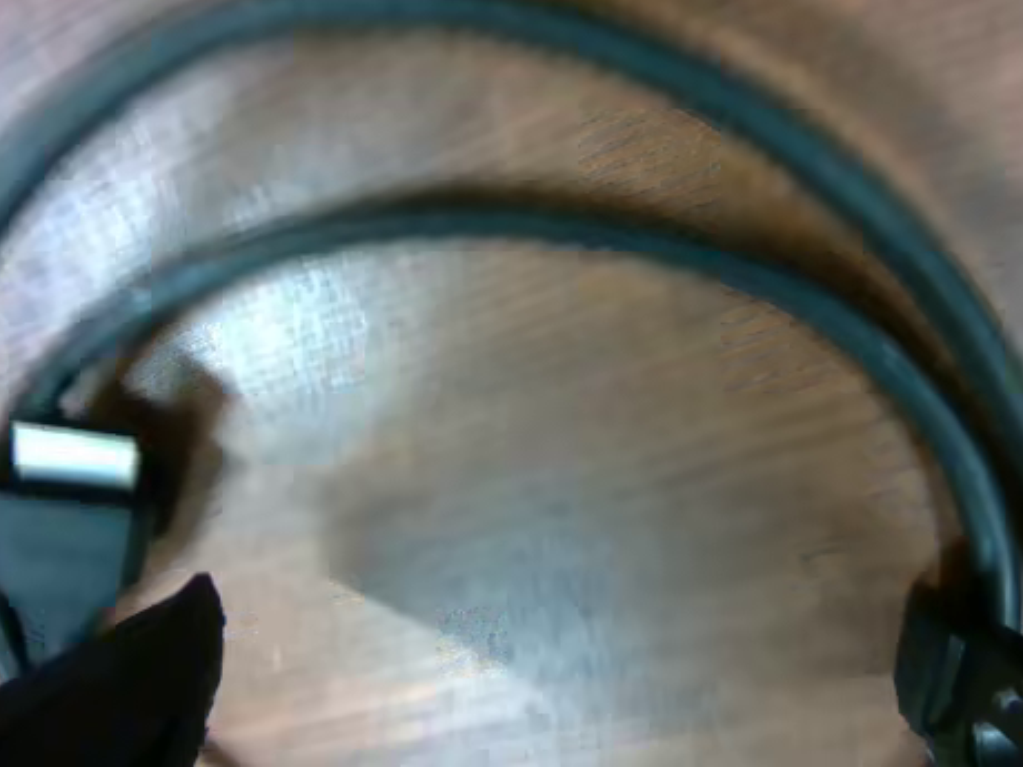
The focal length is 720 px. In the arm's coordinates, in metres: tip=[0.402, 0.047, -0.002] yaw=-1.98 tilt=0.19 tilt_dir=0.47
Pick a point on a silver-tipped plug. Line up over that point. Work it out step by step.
Silver-tipped plug: pixel (72, 461)
Where the gripper would land: (580, 586)
Gap right in the image ≈ -0.070 m
Gap up in the image ≈ 0.019 m
Image right, in the arm's axes = (cos(yaw), sin(yaw)) = (cos(-1.98), sin(-1.98)) = (-0.398, -0.917)
Image up, in the arm's axes = (-sin(yaw), cos(yaw)) = (0.917, -0.398)
Move = gap right · image right + gap up · image up = -0.070 · (-0.398, -0.917) + 0.019 · (0.917, -0.398) = (0.045, 0.057) m
Target = tip + move = (0.402, 0.047) + (0.045, 0.057) = (0.447, 0.104) m
Distance to move = √(0.045² + 0.057²) = 0.073 m
Lined up before the move (within 0.02 m)? 0.073 ≥ 0.02, so no
